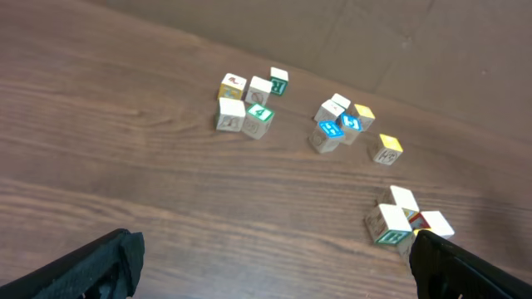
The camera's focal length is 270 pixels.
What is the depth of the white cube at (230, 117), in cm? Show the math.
True size ~ 3.9 cm
Opposite edges: (228, 130), (233, 99)
Size in the image = sqrt((233 - 228)**2 + (130 - 99)**2) = 31 px
Depth = focal length * true size / size in the image = 270 * 3.9 / 31 = 34.0 cm
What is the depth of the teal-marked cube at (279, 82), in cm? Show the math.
True size ~ 4.1 cm
Opposite edges: (279, 69), (279, 95)
Size in the image = 95 - 69 = 26 px
Depth = focal length * true size / size in the image = 270 * 4.1 / 26 = 42.6 cm
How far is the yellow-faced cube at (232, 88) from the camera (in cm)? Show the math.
True size ~ 3.0 cm
Opposite edges: (221, 85), (243, 91)
Size in the image = sqrt((243 - 221)**2 + (91 - 85)**2) = 23 px
Depth = focal length * true size / size in the image = 270 * 3.0 / 23 = 35.2 cm
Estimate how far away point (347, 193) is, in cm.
32.9
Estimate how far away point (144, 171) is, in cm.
25.8
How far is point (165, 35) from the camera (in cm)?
47.0
